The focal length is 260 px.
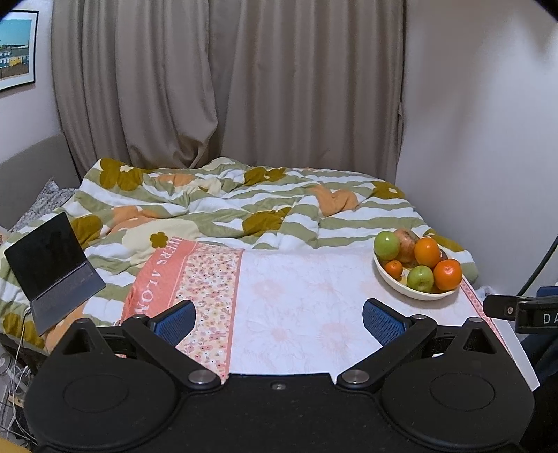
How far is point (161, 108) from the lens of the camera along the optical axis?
3.984 ft

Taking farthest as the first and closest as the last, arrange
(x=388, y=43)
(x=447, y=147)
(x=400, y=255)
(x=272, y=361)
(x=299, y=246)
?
(x=388, y=43), (x=447, y=147), (x=299, y=246), (x=400, y=255), (x=272, y=361)

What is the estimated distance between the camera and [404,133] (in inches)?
52.02

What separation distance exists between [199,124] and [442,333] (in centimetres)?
144.4

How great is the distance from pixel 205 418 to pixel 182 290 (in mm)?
423

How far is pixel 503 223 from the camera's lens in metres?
0.69

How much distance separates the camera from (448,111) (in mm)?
907

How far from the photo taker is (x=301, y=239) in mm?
835

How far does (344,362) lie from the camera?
0.33 metres

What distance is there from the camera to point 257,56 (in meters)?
1.19

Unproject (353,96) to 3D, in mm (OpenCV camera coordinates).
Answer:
(447, -882, 1350)

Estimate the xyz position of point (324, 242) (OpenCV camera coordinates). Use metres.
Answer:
(0.158, -0.003, 0.904)

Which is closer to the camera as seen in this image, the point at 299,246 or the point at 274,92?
the point at 299,246

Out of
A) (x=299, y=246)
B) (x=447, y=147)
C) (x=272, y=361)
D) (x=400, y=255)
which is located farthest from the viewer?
(x=447, y=147)

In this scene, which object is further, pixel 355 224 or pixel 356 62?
pixel 356 62

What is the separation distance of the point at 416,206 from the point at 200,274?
4.121 feet

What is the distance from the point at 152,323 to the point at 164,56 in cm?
149.4

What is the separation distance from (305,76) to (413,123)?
0.66 meters

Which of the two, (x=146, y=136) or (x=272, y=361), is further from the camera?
(x=146, y=136)

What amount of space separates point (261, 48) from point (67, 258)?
4.539 feet

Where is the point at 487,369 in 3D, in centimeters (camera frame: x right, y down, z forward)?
(6.0, 3.7, 5.1)

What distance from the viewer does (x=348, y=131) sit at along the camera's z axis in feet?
4.87

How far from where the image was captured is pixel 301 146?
150.9 cm
